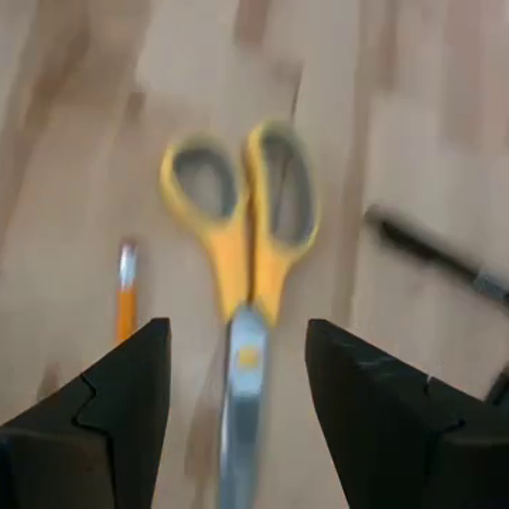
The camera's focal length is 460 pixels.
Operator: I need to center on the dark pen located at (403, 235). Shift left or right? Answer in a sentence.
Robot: Relative to the end effector, the dark pen located at (403, 235) falls on the right.
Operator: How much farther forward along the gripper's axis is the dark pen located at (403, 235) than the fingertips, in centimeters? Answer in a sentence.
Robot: The approach-axis offset between the TCP and the dark pen located at (403, 235) is 12.5 cm.
